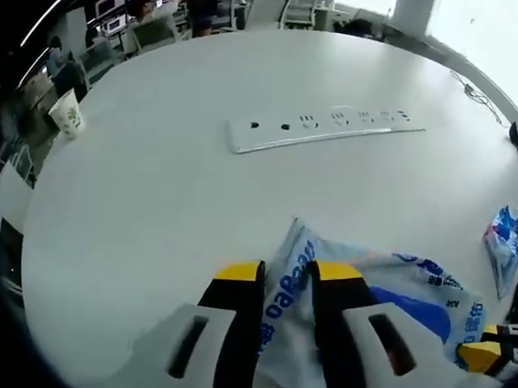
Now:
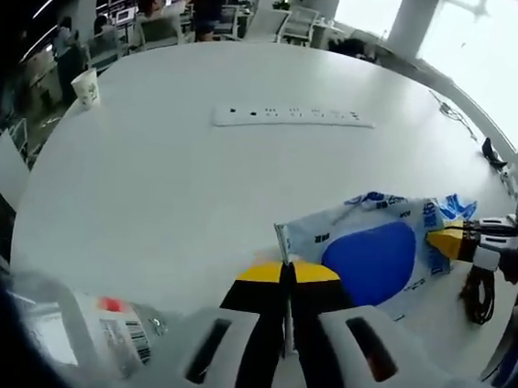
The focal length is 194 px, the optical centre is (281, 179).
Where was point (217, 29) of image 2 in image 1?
[215, 24]
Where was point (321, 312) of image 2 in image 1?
on the gripper
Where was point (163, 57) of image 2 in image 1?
[156, 59]
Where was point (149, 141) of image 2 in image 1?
[143, 188]
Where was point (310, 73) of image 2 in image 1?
[336, 61]
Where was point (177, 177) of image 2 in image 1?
[193, 254]
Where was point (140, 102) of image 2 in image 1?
[129, 124]
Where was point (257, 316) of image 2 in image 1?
on the gripper
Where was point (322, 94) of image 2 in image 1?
[360, 89]
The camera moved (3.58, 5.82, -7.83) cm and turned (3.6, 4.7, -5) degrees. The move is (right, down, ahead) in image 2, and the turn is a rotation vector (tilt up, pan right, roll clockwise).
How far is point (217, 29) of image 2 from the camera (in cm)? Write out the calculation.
Same point in image 1: (215, 24)
Lens distortion: too large to triangulate
Depth by eye ≈ 176.8 cm
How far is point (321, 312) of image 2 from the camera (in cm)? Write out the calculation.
Same point in image 1: it moves with the camera, so can't triangulate
Depth by eye ≈ 6.2 cm
